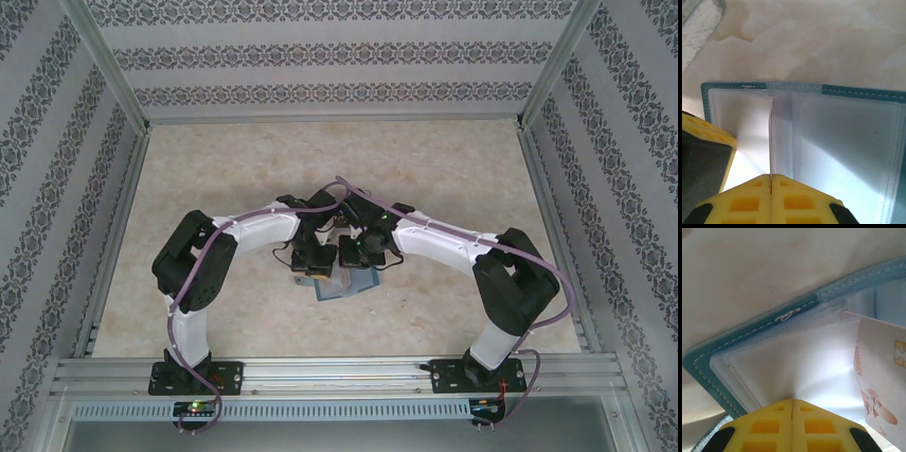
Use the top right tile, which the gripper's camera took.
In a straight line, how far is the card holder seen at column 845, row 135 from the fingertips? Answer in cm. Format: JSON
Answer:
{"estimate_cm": 6.1}
